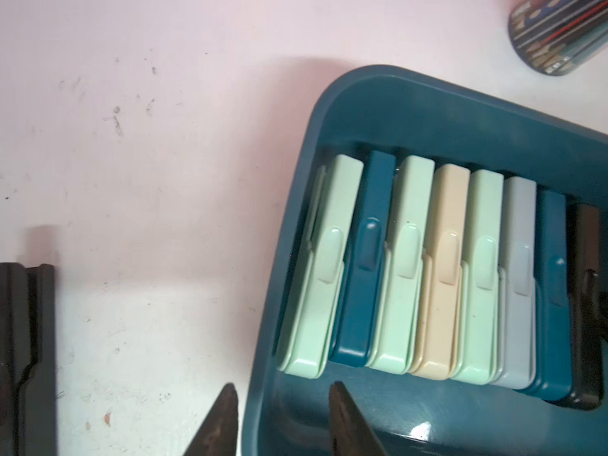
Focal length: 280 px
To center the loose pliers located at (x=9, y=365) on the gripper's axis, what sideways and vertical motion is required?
Left by 14.7 centimetres, then down by 3.6 centimetres.
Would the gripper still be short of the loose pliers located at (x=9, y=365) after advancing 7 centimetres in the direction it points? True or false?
False.
